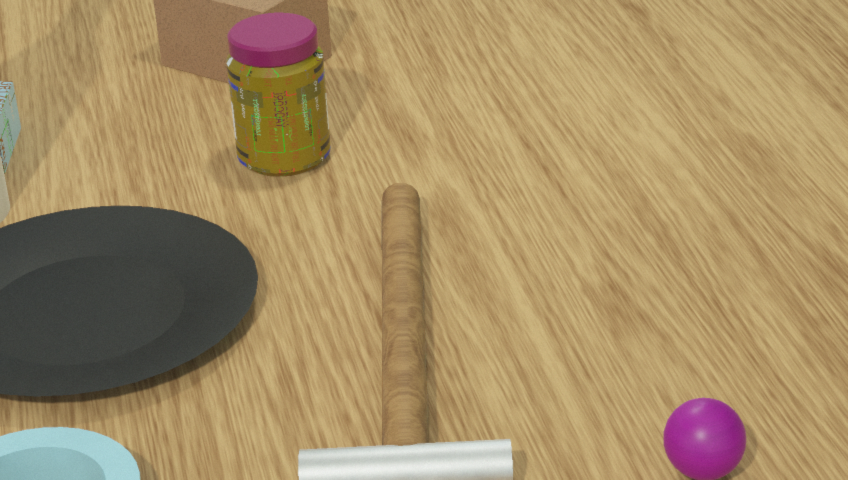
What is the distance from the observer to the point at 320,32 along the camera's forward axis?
4.639 feet

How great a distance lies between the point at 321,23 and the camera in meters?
1.412

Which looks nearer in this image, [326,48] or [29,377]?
[29,377]

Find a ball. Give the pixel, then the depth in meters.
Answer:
(704, 439), 0.940 meters

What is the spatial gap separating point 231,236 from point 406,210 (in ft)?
0.369

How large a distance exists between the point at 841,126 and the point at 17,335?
58.4 centimetres

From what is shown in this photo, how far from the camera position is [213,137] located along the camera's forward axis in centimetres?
132.8

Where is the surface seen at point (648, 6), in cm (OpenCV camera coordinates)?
(18.1, -18.8, 148.9)

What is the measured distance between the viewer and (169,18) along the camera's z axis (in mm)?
1407

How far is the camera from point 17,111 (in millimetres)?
1345

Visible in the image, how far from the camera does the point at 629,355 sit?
1.067m

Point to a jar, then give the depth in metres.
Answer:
(278, 94), 1.234 metres

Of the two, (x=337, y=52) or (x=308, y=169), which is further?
(x=337, y=52)

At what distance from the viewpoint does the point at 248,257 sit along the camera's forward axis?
1153mm

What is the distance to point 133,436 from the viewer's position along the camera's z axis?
1023 millimetres

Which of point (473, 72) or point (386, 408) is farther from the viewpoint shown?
point (473, 72)

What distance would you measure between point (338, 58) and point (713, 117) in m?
0.300

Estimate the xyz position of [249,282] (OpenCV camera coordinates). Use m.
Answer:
(-0.106, 0.026, 1.128)

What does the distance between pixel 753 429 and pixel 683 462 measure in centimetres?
7.1
